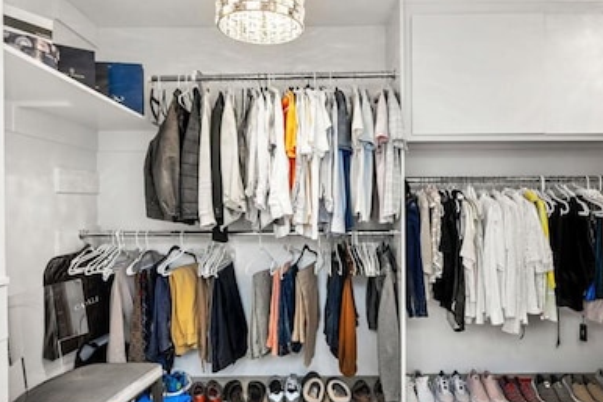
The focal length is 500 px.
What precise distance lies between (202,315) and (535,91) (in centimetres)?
224

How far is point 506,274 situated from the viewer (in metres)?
2.67

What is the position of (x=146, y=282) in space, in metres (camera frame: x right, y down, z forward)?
(-0.87, 0.46, 2.81)

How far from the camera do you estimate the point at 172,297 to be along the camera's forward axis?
2.80 meters

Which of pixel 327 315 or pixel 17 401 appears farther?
pixel 327 315

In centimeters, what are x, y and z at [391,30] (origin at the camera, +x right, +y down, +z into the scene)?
(54, -102, 306)

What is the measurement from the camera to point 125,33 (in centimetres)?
327

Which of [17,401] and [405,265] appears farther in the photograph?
[405,265]

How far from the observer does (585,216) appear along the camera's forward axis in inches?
106

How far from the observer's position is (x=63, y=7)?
2819 mm

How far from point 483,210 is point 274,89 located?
1336 mm

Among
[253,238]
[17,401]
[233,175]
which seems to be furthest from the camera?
[253,238]

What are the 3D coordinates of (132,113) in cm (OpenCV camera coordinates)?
(-93, -47, 279)

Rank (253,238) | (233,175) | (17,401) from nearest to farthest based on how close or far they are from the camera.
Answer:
(17,401) < (233,175) < (253,238)

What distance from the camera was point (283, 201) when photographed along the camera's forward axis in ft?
8.63

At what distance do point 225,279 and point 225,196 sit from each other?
0.50 metres

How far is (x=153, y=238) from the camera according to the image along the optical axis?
3182 millimetres

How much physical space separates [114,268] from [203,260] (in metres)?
0.50

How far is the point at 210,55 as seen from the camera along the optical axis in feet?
10.7

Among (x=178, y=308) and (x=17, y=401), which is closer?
(x=17, y=401)

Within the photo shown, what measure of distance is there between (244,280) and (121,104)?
127 centimetres

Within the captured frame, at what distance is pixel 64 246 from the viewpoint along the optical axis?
281cm

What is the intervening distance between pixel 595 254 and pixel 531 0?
1.44 m
